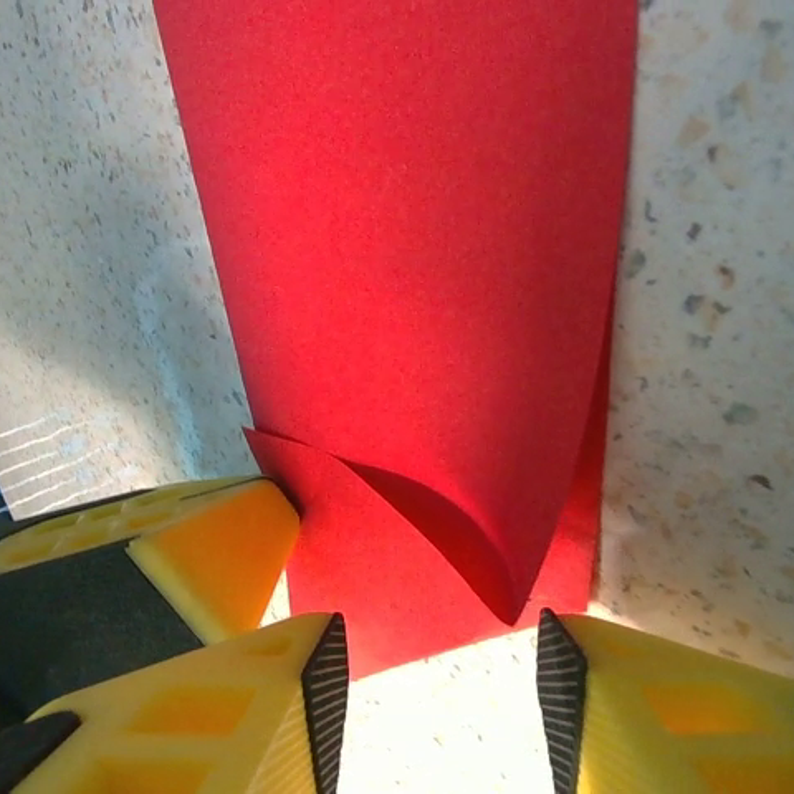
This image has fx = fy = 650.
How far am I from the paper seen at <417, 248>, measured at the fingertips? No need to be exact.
58 millimetres.
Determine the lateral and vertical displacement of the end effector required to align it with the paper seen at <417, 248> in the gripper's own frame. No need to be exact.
4 millimetres left, then 50 millimetres up.
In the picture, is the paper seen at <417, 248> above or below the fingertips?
Above.
